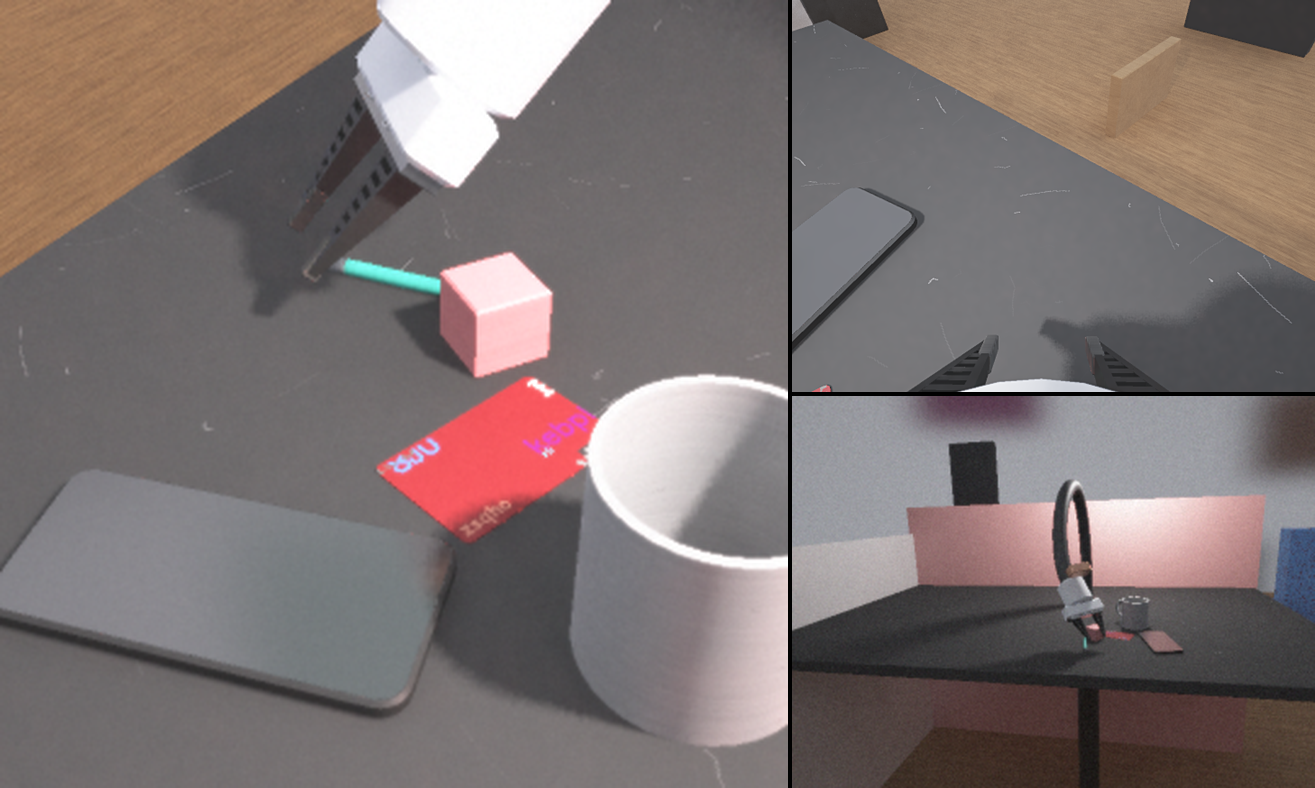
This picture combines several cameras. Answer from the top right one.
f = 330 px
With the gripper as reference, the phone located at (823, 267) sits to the left.
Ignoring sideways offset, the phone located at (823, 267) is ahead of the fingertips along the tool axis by 6.2 centimeters.
